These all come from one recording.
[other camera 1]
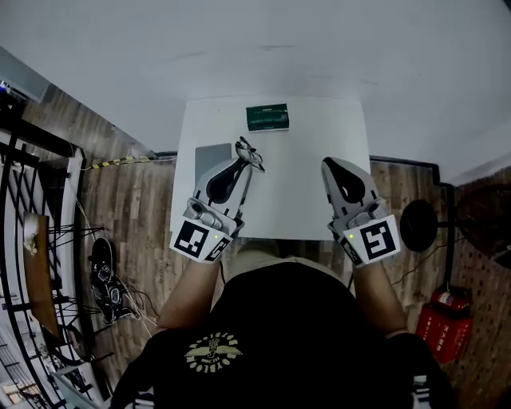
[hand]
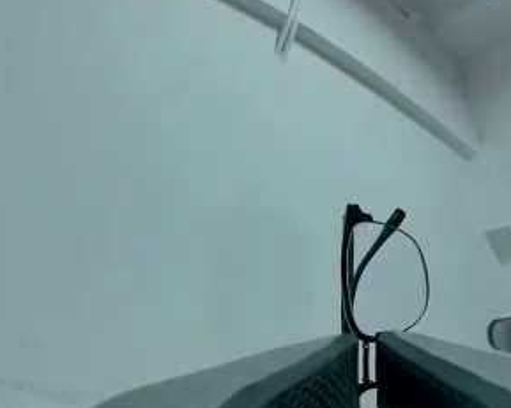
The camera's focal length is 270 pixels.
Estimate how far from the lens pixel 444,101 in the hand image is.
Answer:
About 46.0 inches
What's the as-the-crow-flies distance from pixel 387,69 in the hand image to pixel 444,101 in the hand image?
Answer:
About 19.6 inches
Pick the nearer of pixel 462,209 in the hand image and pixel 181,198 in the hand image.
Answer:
Pixel 181,198 in the hand image
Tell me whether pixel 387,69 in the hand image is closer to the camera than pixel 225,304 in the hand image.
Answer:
No
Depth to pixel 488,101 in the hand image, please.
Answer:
About 48.8 inches
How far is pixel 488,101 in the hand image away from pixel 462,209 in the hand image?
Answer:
About 37.7 inches
